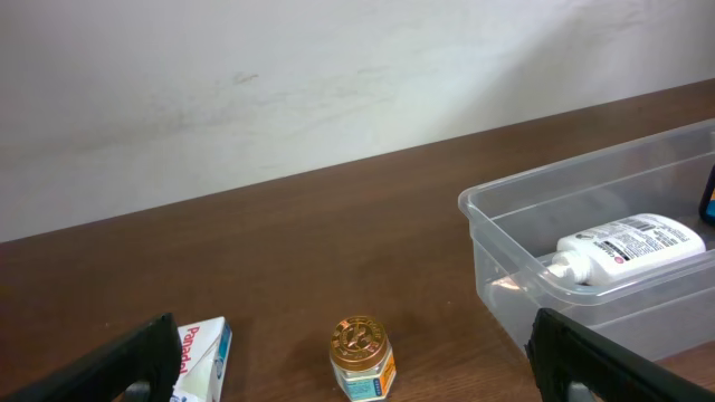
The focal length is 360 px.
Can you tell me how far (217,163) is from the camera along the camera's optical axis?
0.598 meters

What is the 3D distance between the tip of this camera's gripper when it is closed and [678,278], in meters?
0.211

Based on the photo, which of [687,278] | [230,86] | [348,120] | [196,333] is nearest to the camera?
[687,278]

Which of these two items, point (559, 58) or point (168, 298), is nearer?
point (168, 298)

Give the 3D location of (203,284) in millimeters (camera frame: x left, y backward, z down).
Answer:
(175, -408, 93)

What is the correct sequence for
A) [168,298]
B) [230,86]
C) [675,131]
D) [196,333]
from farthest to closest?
[230,86] > [168,298] > [675,131] > [196,333]

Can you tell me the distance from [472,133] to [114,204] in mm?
627

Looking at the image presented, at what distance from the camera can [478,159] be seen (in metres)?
0.563

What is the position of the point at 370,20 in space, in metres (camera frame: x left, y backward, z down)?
(-0.017, -0.547, -0.274)

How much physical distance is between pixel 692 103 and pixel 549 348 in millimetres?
772

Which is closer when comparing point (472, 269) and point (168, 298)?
point (472, 269)

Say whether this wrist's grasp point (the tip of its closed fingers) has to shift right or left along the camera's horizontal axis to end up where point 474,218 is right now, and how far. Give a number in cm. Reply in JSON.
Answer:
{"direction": "right", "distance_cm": 8.6}

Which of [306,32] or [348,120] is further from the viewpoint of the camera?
[348,120]

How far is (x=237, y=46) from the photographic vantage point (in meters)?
0.528

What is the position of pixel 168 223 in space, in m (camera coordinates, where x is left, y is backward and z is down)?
(0.290, -0.548, 0.034)

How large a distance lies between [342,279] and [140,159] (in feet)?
1.349

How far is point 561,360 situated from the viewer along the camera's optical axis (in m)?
0.081

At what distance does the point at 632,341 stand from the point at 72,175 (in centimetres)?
71.8

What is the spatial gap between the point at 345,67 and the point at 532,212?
14.82 inches

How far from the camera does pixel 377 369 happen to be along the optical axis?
0.237m

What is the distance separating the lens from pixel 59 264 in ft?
1.639

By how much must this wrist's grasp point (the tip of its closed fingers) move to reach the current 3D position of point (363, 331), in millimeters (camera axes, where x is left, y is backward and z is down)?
(-4, -152, 54)

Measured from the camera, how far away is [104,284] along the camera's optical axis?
43.9 centimetres

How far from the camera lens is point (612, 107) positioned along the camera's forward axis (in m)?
0.658

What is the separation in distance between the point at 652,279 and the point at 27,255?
0.741 m

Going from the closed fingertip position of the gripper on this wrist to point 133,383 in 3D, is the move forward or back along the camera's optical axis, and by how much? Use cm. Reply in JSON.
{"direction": "back", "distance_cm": 1.9}

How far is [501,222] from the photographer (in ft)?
1.025
